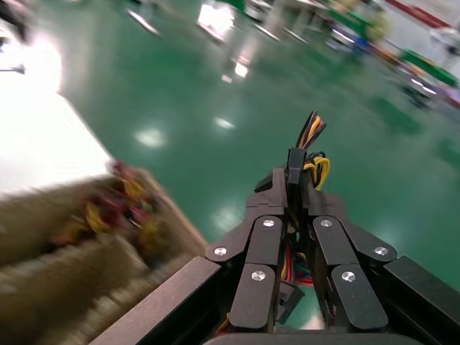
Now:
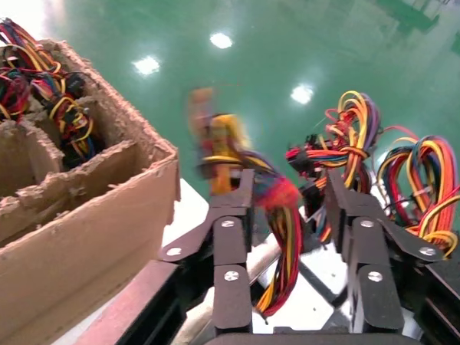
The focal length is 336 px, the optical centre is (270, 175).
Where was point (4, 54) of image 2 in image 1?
[108, 183]
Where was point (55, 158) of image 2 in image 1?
[136, 266]
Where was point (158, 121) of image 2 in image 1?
hidden
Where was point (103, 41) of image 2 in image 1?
[128, 125]
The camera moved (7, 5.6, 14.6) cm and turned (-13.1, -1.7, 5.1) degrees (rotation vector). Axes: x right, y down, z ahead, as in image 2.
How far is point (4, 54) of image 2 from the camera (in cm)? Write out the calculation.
In image 1: (108, 183)
Lens distortion: small
Corrected for the turn = (108, 183) rotated by (13.1, 1.7, -5.1) degrees = (116, 120)
Parallax in x = 116 − 4 = 112 px
Pixels from centre = 116 − 270 = -154 px
Depth = (focal length × move right − pixels from centre × move ahead) / parallax = (336 × 7 − (-154) × 14.6) / 112 = (2352 − (-2248.4)) / 112 = 4600.4 / 112 = 41.1 cm
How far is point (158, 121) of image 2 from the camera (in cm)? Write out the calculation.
In image 1: hidden, so can't triangulate
Estimated depth ≈ 174.5 cm
